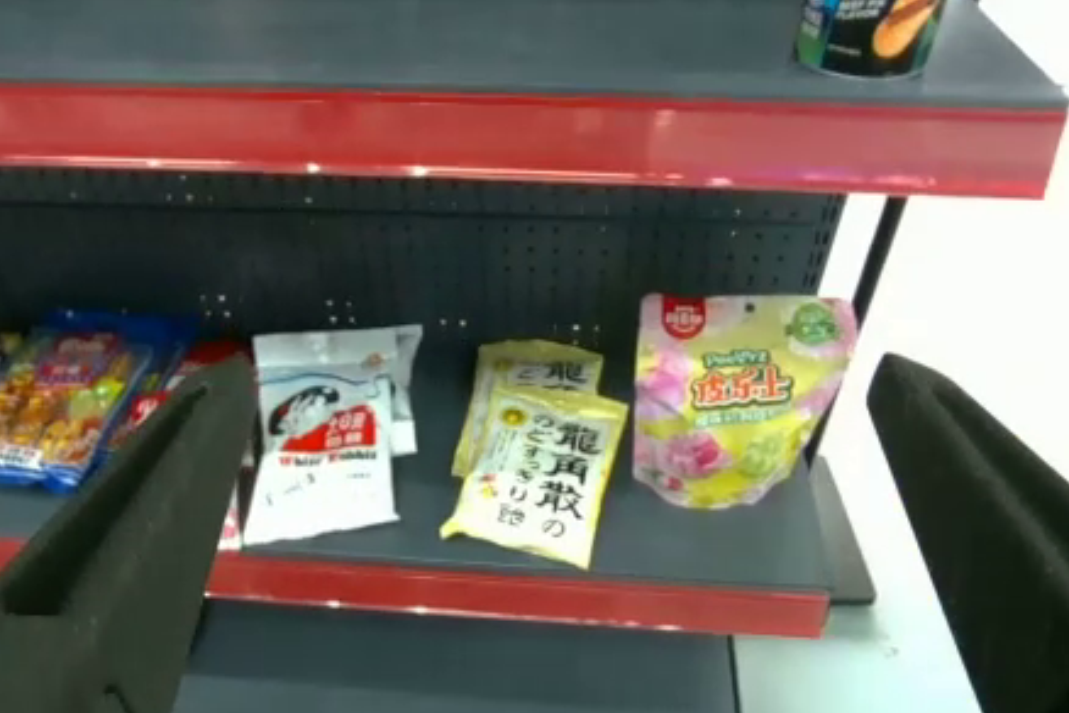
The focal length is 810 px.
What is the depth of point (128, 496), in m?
0.10
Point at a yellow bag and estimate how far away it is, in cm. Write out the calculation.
Location: (533, 492)
Edge pixels: (476, 455), (607, 488)
Size in pixels = sqrt((607 - 476)^2 + (488 - 455)^2) = 135 px
Physical size: about 12.5 cm
Depth = focal length * physical size / size in pixels = 810 * 12.5 / 135 = 75.0 cm
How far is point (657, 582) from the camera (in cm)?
69.3
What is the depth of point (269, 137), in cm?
41.2
